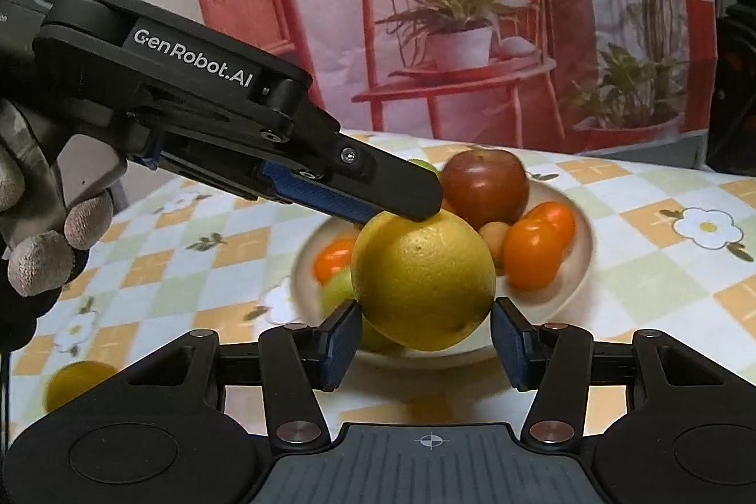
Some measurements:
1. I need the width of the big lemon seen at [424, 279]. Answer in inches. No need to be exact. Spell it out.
two inches
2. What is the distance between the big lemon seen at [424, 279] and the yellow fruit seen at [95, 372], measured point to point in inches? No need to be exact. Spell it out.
eight inches
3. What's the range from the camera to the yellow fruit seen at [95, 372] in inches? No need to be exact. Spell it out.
seven inches
